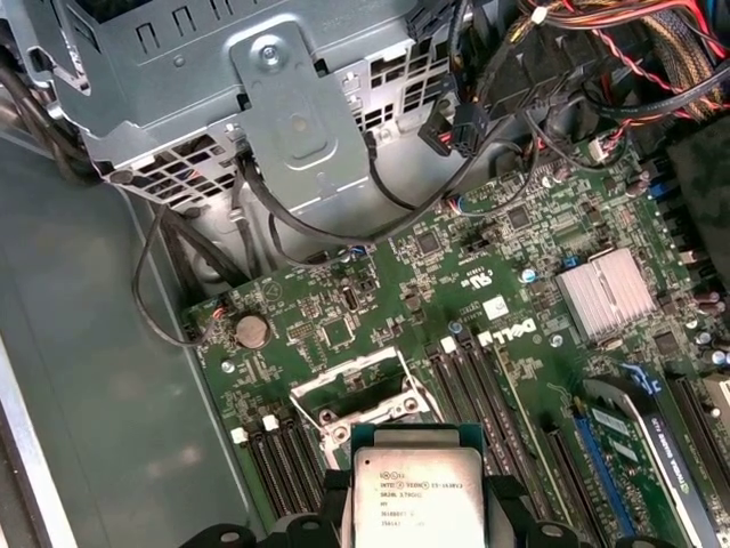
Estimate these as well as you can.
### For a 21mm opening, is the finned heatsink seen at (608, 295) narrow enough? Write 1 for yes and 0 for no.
0

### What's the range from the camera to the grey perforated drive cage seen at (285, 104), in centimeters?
The depth is 20.5cm.

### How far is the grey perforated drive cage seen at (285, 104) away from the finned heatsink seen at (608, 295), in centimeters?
About 21.2cm, straight-line.

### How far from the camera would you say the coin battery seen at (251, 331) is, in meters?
Estimated at 0.279m.

